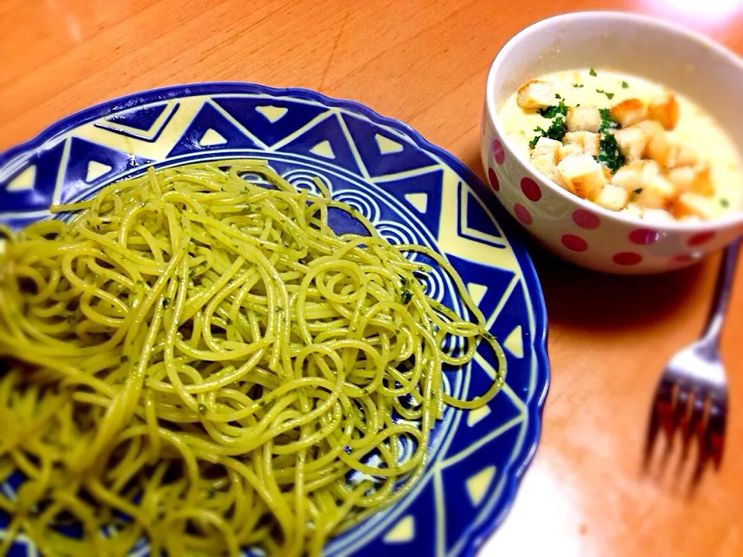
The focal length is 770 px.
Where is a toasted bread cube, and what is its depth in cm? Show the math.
Position in the image: (582, 175)
Edges: (563, 159), (600, 191)
Size in pixels = sqrt((600 - 563)^2 + (191 - 159)^2) = 49 px
True size ≈ 1.9 cm
Depth = focal length * true size / size in pixels = 770 * 1.9 / 49 = 29.9 cm
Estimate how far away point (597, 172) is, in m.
0.298
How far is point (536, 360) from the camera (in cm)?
29.7
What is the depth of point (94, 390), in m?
0.276
